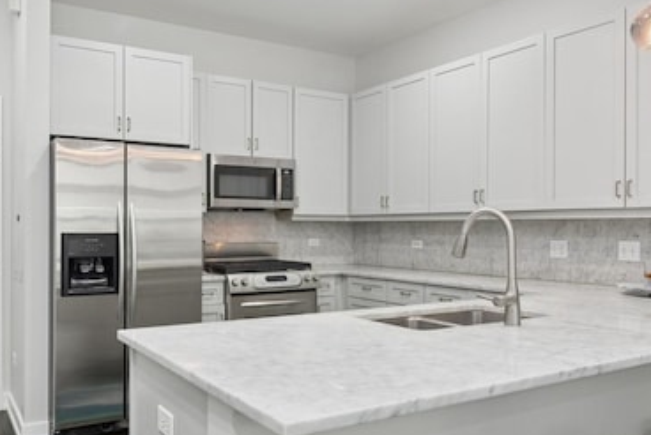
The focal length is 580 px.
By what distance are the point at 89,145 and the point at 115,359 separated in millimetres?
1272

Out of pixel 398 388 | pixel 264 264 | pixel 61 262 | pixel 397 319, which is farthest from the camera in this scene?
pixel 264 264

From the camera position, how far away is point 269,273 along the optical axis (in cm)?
413

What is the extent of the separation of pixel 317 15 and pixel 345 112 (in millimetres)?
965

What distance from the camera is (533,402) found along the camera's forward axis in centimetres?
173

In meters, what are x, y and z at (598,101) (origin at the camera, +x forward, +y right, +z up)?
(3.34, 1.45, 0.62)

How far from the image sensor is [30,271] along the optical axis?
3.13 meters

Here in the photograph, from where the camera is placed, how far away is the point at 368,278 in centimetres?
445

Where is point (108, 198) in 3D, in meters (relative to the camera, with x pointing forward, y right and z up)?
(3.29, -1.28, 0.11)

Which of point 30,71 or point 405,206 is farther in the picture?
point 405,206

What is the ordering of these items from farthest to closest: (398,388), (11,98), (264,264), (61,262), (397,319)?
1. (264,264)
2. (11,98)
3. (61,262)
4. (397,319)
5. (398,388)

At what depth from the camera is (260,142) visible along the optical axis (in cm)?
460

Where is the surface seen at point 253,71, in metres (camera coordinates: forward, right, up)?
(4.91, -0.62, 1.23)

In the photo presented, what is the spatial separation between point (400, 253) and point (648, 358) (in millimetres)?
3449

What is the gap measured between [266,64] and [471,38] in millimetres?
1661

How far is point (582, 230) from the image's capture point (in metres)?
3.78

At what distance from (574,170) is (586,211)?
241 millimetres

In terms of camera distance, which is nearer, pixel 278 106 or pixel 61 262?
pixel 61 262

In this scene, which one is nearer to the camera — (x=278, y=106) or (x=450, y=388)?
(x=450, y=388)

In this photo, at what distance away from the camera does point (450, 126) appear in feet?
13.9

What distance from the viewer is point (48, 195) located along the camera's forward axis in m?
3.23

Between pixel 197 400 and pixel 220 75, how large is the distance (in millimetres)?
3692

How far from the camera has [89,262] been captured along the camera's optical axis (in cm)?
326
